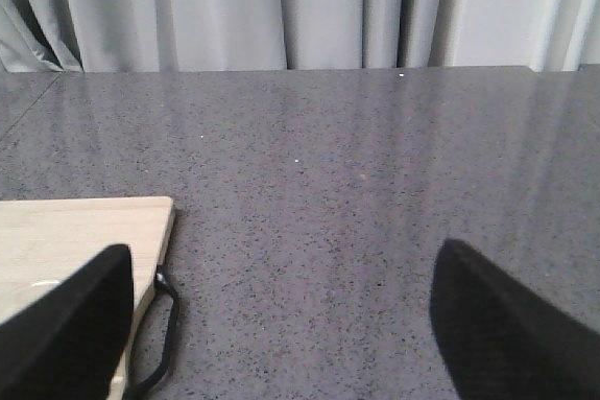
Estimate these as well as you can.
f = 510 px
Prompt: Gripper needs to face the black loop handle @ column 161, row 331. What's the shift across and up/down?
Response: 8.6cm to the left; 17.3cm down

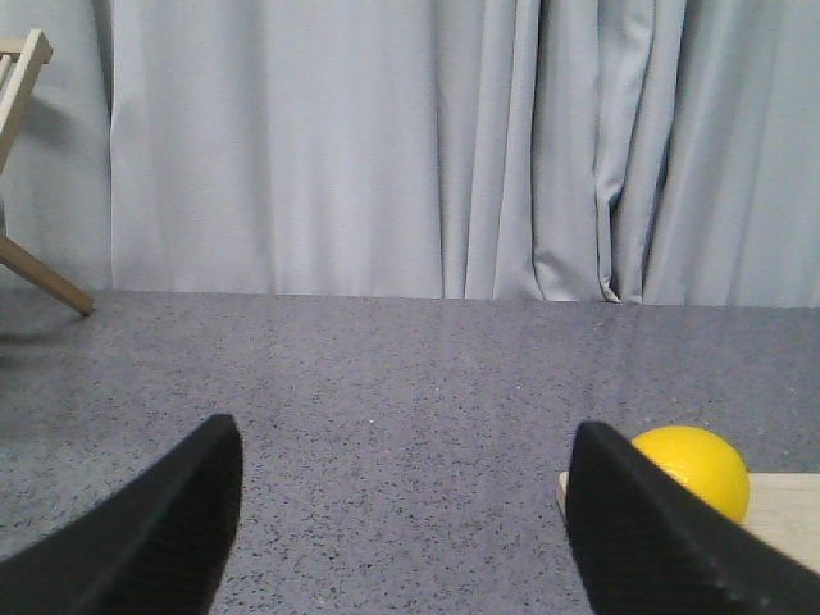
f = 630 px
Prompt: Gripper needs to face the lemon @ column 697, row 467. What's the shift across and up/down?
Response: 15.6cm to the right; 13.9cm down

